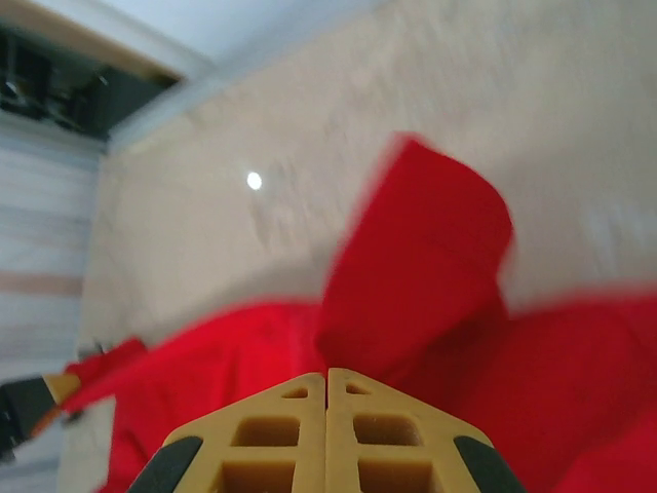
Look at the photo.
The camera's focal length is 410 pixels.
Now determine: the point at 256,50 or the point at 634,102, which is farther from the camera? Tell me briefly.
The farther one is the point at 256,50.
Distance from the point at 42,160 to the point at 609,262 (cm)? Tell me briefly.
~81.1 cm
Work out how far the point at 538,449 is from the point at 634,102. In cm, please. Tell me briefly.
Best guess: 16.7 cm.
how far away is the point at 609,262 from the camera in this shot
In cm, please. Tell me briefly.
Maybe 18.7 cm.
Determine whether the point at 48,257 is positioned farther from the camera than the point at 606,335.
yes
